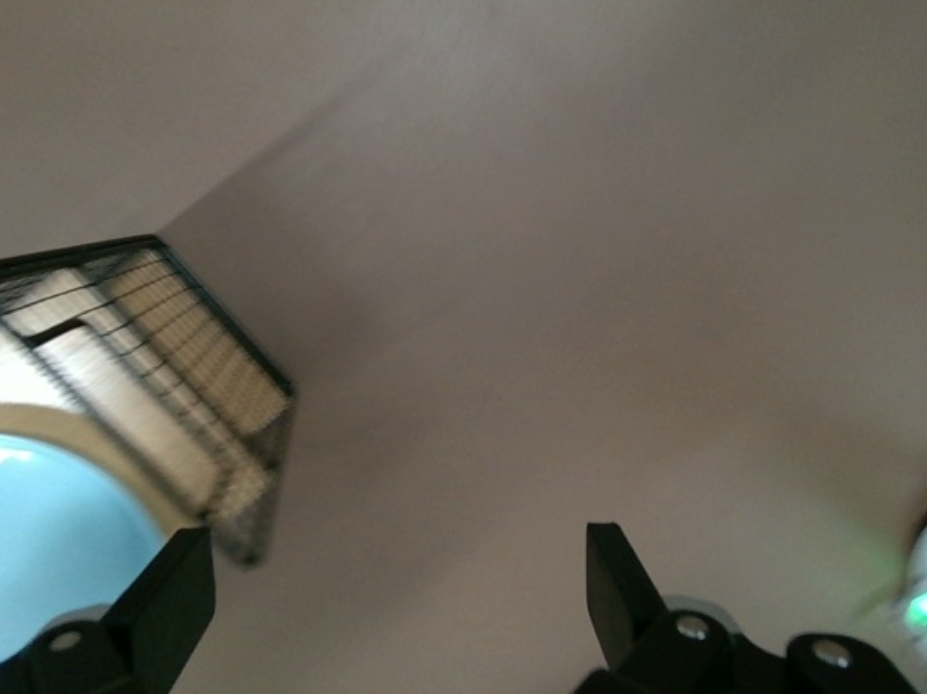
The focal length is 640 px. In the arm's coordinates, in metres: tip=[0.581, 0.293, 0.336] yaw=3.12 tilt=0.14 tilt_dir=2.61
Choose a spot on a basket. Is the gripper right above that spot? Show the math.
Basket: pixel (192, 351)
Going straight down, the gripper lands at: (369, 302)
Error right in the image ≈ -0.126 m
Error up in the image ≈ -0.024 m
Image right, in the arm's axes = (cos(yaw), sin(yaw)) = (cos(3.12), sin(3.12)) = (-1.000, 0.022)
Image up, in the arm's axes = (-sin(yaw), cos(yaw)) = (-0.022, -1.000)
Move = error right * image right + error up * image up = -0.126 * (-1.000, 0.022) + (-0.024) * (-0.022, -1.000) = (0.127, 0.021) m
Goal = tip + move = (0.581, 0.293) + (0.127, 0.021) = (0.708, 0.314) m
Length of the move = sqrt(0.127^2 + 0.021^2) = 0.129 m
Lined up (within 0.02 m)? 0.129 >= 0.02, so no
